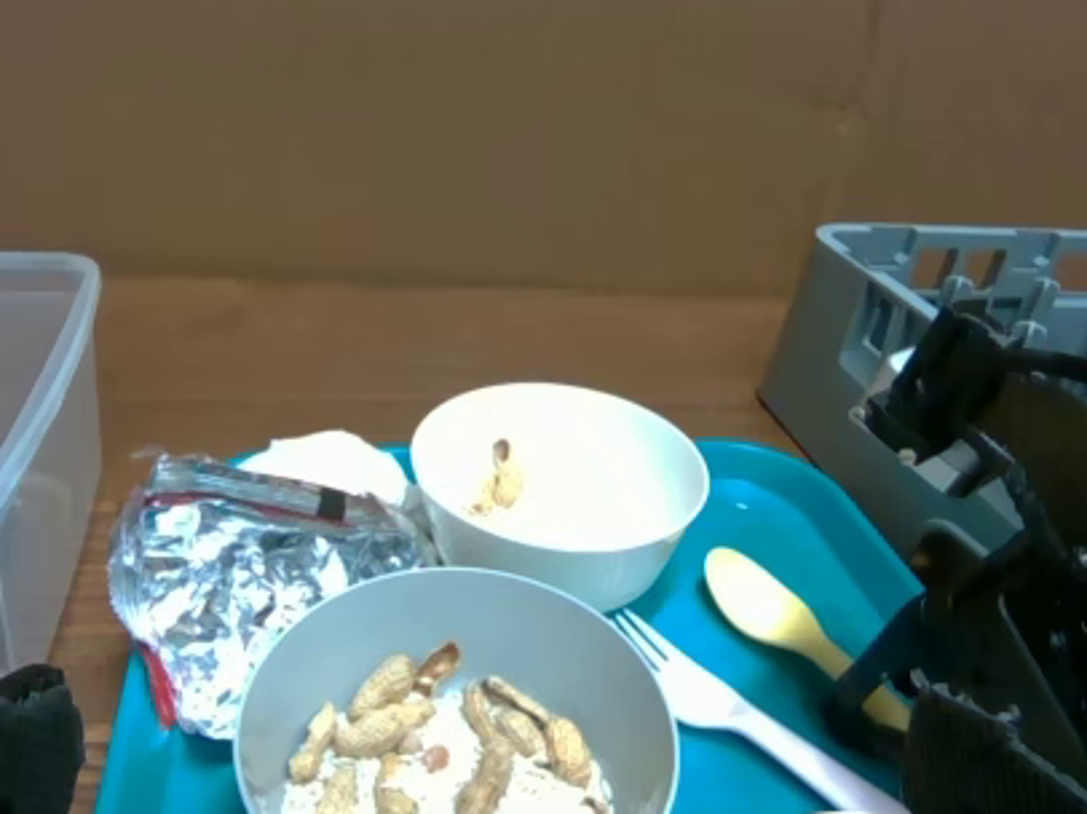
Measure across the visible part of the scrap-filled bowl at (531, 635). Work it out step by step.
Actual span ≈ 12.1 cm
Opposite edges: (236, 728), (672, 723)
Span in pixels = √((672 - 236)² + (728 - 723)²) = 436 px
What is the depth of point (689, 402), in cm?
50.9
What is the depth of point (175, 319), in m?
0.54
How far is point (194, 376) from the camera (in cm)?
48.3
